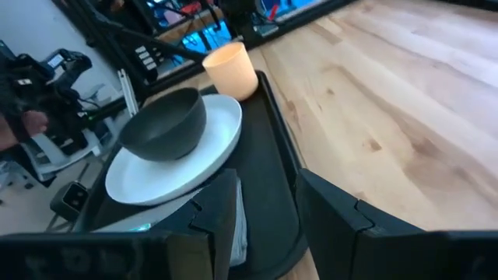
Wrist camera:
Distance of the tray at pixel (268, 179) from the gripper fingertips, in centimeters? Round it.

22 cm

